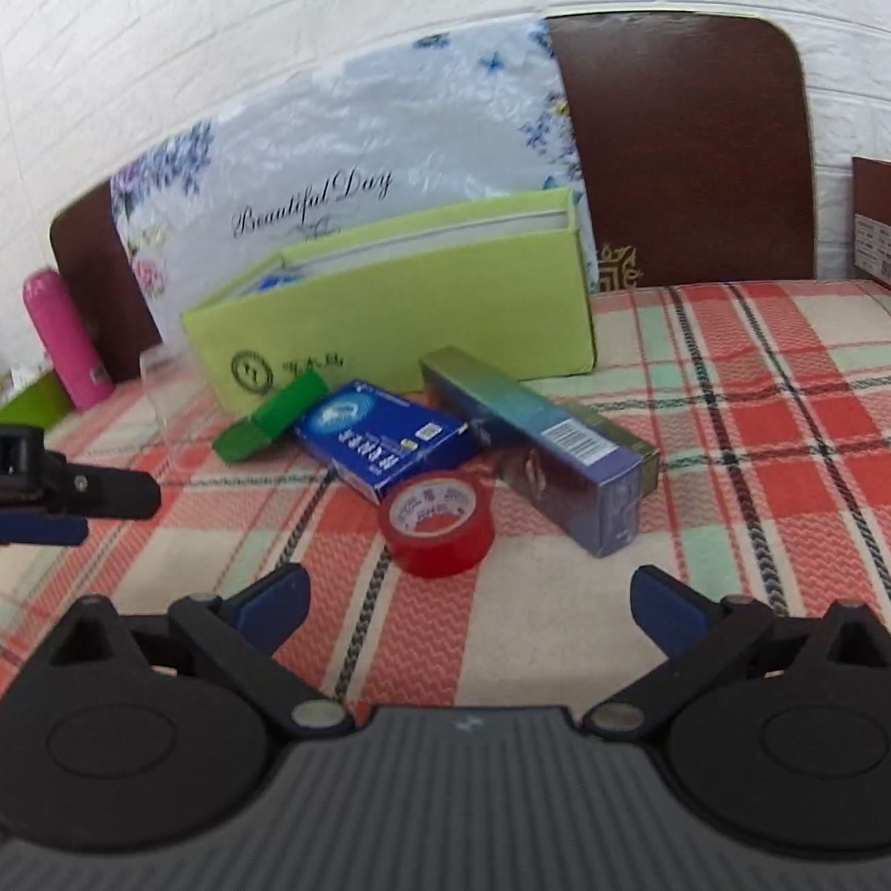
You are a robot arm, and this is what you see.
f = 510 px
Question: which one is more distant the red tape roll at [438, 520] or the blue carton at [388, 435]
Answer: blue carton

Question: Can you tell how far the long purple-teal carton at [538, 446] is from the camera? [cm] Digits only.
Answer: 19.6

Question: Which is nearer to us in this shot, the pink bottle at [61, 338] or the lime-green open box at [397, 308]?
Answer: lime-green open box

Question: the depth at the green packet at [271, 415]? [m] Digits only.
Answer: 0.277

